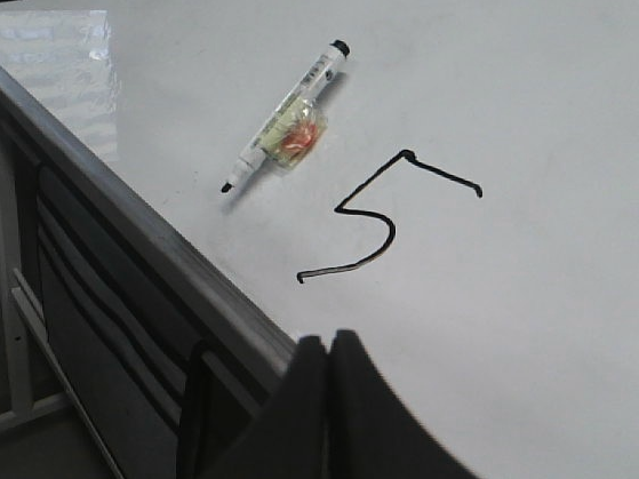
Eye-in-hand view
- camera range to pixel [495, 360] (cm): 27.1
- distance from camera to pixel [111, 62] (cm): 56.0
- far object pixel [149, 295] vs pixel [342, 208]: pixel [149, 295]
